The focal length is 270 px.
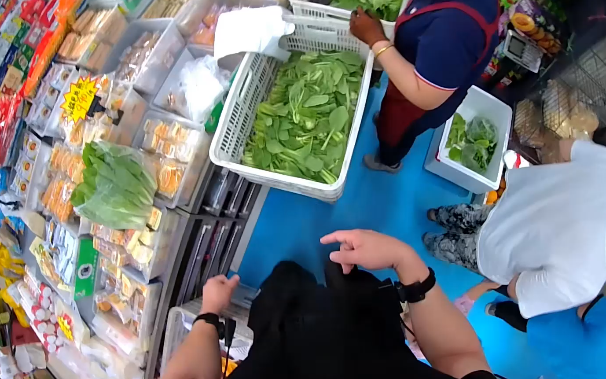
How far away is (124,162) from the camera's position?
714mm

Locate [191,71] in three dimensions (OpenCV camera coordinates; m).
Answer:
(-0.397, -0.424, 0.845)

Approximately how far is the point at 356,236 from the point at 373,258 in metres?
0.06

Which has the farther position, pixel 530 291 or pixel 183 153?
pixel 183 153

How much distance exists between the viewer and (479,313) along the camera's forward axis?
1419mm

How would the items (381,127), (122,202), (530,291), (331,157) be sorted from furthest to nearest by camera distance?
1. (381,127)
2. (331,157)
3. (122,202)
4. (530,291)

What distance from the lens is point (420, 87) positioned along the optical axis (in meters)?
0.60

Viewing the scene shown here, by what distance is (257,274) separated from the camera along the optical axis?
5.485ft

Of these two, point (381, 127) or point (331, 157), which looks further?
point (381, 127)

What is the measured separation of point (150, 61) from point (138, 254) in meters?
0.72

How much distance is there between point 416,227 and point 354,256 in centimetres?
126.0

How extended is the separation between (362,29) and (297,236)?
1.31 metres

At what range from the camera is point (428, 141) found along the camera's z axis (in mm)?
1521

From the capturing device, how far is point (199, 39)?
0.91 meters

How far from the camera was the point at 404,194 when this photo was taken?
5.296ft

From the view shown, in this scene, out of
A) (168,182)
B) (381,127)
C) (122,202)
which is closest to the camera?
(122,202)

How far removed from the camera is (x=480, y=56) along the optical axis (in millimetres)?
474

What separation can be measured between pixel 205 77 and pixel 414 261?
852mm

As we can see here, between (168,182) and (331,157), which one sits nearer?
(168,182)

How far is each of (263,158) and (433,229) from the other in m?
1.20

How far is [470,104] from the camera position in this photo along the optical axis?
4.888 feet

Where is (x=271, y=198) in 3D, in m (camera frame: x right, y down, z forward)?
(-0.197, 0.057, 1.664)

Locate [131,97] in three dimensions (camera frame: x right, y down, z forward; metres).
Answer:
(-0.605, -0.332, 0.775)
